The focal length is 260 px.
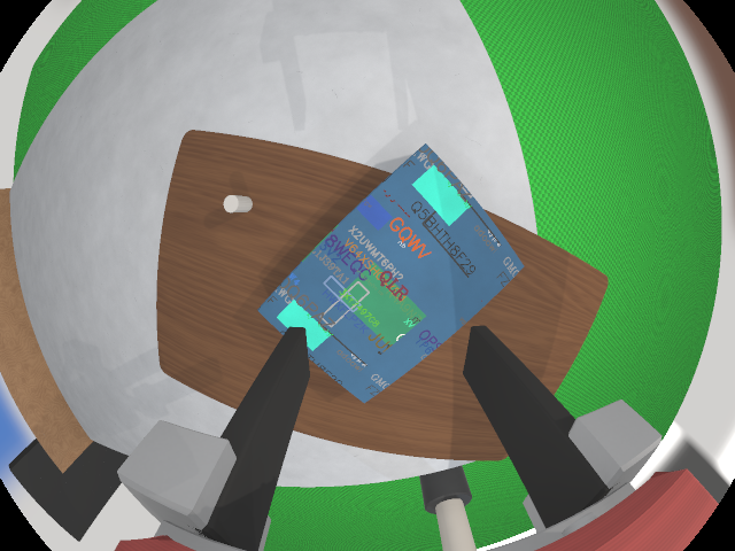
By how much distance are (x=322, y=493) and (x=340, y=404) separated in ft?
6.480

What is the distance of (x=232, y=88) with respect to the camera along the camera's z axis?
208mm

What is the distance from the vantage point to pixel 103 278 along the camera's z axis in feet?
0.849

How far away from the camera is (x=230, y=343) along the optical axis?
10.78 inches

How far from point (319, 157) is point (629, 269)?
1964mm

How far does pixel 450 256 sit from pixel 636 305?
82.67 inches

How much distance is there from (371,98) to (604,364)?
2151 mm

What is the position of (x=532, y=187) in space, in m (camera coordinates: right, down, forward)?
(0.776, -0.414, 1.012)

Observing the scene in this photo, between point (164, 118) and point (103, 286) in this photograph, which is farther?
point (103, 286)

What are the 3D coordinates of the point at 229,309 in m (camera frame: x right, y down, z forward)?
(-0.156, 0.038, 0.264)

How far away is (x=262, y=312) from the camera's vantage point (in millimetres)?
226

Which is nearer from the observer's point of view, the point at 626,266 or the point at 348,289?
the point at 348,289

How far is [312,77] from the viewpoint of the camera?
0.684 ft

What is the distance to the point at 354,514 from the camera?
1597 millimetres

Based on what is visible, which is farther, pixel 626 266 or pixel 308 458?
pixel 626 266

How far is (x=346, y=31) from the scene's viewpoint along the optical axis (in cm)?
19.4

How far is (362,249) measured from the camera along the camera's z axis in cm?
21.3
